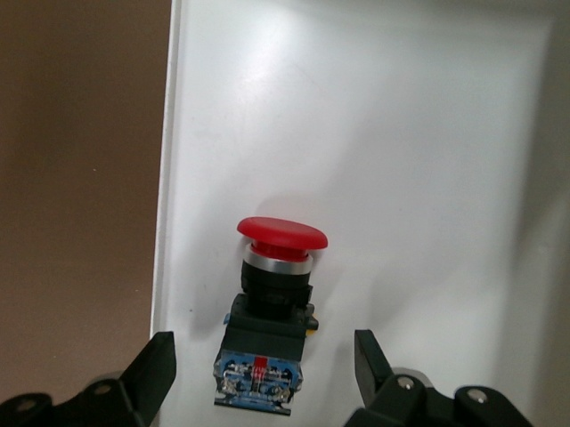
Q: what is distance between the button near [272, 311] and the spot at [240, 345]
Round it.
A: approx. 2 cm
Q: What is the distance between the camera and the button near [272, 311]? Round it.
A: approx. 14 cm
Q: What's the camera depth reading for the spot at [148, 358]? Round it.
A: approx. 13 cm
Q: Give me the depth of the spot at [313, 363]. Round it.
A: approx. 18 cm
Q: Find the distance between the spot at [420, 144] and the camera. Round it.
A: approx. 16 cm
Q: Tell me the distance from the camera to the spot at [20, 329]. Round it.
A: approx. 32 cm
